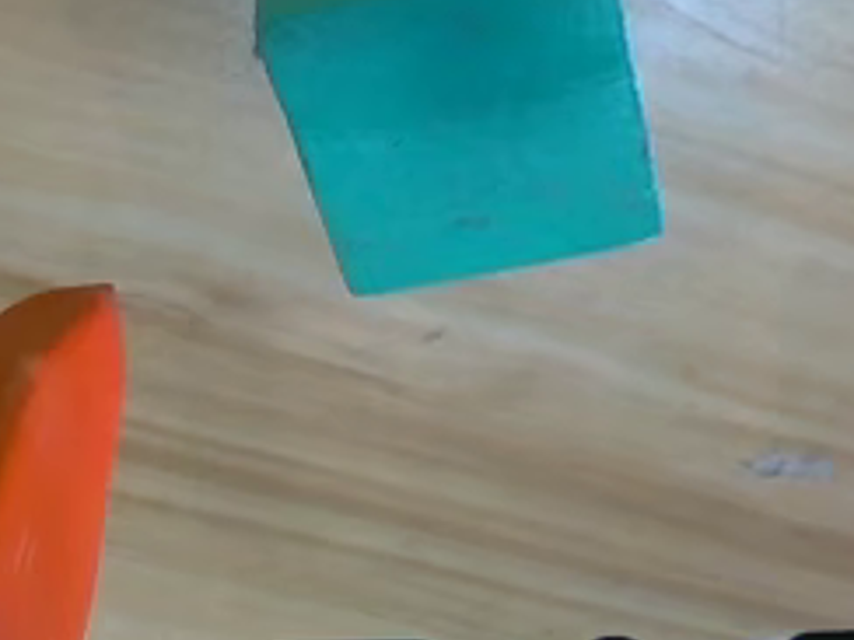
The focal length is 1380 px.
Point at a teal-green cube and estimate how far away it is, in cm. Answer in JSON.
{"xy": [435, 8], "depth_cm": 15.1}
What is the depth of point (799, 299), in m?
0.226
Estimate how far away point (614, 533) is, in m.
0.261
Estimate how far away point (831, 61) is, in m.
0.200
